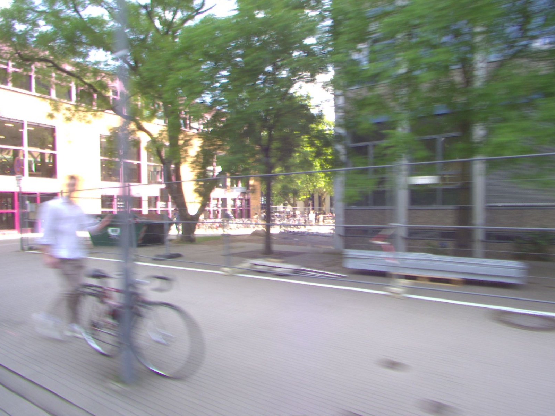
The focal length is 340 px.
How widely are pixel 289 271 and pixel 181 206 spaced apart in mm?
11713

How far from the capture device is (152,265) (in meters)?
8.57

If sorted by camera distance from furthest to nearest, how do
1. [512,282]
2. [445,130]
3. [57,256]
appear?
[445,130] > [512,282] > [57,256]

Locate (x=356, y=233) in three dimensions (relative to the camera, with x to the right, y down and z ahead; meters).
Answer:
(3.43, 1.04, 14.48)

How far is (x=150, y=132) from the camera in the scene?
343 inches

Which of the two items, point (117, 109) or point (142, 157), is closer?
point (117, 109)

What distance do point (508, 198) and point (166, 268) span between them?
11129 millimetres

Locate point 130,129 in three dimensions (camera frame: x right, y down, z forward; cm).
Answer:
(-126, -65, 304)

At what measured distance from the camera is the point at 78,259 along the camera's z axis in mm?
4177

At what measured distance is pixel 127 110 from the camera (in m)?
3.01

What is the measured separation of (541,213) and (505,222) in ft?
3.50

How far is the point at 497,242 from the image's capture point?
11431mm

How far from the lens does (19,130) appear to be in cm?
2764

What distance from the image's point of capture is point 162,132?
9011mm

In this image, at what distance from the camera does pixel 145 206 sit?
3123cm

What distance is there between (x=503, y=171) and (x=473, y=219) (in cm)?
219

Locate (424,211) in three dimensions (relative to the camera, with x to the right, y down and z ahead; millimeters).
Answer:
(5651, 129, 12772)

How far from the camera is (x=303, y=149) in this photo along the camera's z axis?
10.00 metres

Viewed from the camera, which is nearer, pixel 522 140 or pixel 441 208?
pixel 522 140

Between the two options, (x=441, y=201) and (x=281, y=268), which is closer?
(x=281, y=268)

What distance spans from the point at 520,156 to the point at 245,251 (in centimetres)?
800

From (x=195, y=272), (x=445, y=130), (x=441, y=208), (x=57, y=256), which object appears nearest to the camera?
(x=57, y=256)

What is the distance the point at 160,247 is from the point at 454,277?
10.1m
